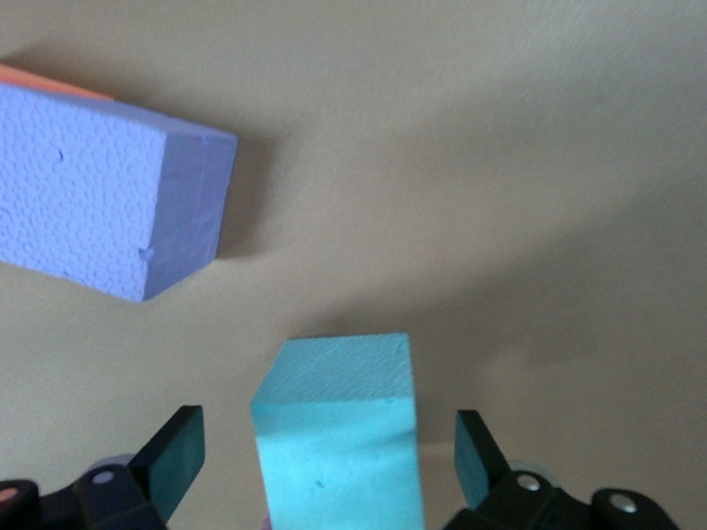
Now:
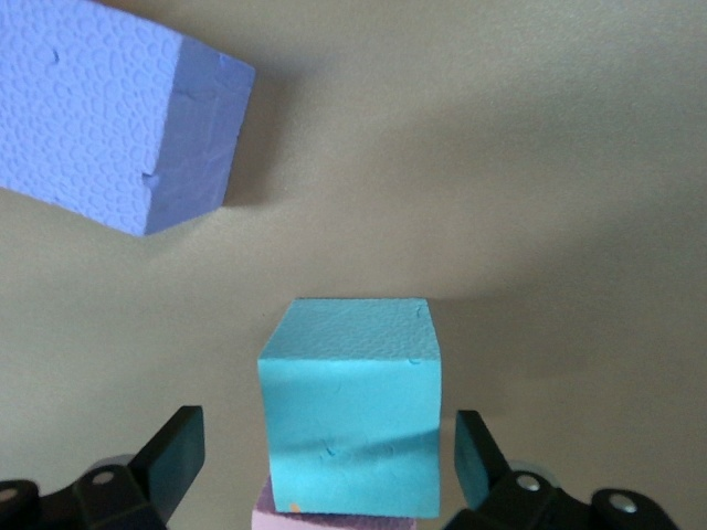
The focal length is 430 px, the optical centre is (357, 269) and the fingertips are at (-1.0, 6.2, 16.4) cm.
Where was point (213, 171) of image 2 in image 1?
[204, 232]
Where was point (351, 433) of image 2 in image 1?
[337, 466]
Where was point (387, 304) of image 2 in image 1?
[370, 341]
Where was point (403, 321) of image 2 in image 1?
[383, 359]
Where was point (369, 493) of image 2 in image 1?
[358, 518]
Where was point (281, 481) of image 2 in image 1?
[278, 513]
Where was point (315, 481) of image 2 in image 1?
[309, 512]
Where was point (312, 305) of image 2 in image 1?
[301, 345]
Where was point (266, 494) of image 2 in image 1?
[267, 524]
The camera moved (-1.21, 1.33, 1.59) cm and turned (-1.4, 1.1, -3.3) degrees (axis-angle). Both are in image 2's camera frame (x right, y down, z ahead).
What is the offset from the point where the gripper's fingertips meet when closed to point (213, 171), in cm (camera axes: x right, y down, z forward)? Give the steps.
Same point in image 1: (204, 232)
Lens distortion: small
With the camera's turn undone = (204, 232) rotated by (1.4, -1.1, 3.3) degrees = (197, 212)
Disparity in y = 212 - 171 = 41 px
Pixels from centre = 212 - 269 = -57 px
Depth = (focal length * move down - pixels from centre * move ahead) / disparity = (430 * 1.33 - (-57) * 1.59) / 41 = (571.9 - (-90.63)) / 41 = 662.53 / 41 = 16.2 cm
Right of the camera = (x - centre x) * depth / focal length = (213 - 357) * 16.2 / 430 = -5.4 cm
Down from the camera = (y - centre y) * depth / focal length = (171 - 269) * 16.2 / 430 = -3.7 cm
From the fingertips = (right, down, depth) - fingertips = (-5.4, -3.7, 16.2) - (-1.0, 6.2, 16.4) = (-4.4, -9.9, -0.2) cm
Between the fingers? no
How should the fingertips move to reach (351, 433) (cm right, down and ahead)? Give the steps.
Same point in image 1: (337, 466)
Lens distortion: small
With the camera's turn undone = (337, 466) rotated by (1.4, -1.1, 3.3) degrees = (318, 452)
Disparity in x = 318 - 351 = -33 px
Pixels from centre = 318 - 357 = -39 px
Depth = (focal length * move right - pixels from centre * move ahead) / disparity = (430 * (-1.21) - (-39) * 1.59) / (-33) = (-520.3 - (-62.01)) / (-33) = -458.29 / (-33) = 13.9 cm
Right of the camera = (x - centre x) * depth / focal length = (351 - 357) * 13.9 / 430 = -0.2 cm
Down from the camera = (y - centre y) * depth / focal length = (433 - 269) * 13.9 / 430 = 5.3 cm
From the fingertips = (right, down, depth) - fingertips = (-0.2, 5.3, 13.9) - (-1.0, 6.2, 16.4) = (0.8, -0.9, -2.5) cm
Between the fingers? maybe
